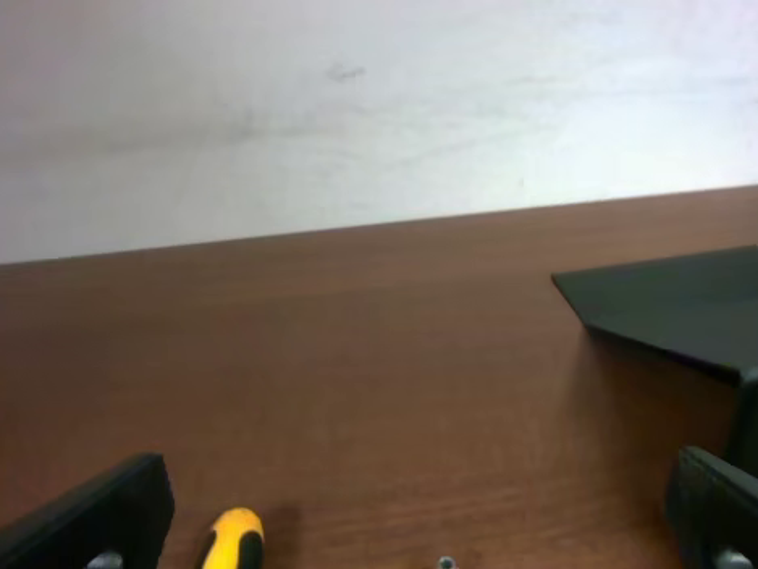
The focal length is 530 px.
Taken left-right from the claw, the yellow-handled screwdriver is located 3.5 inches left.
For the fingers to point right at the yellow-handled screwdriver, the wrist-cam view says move down.
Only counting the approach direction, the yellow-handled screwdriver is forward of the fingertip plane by 3.5 inches.
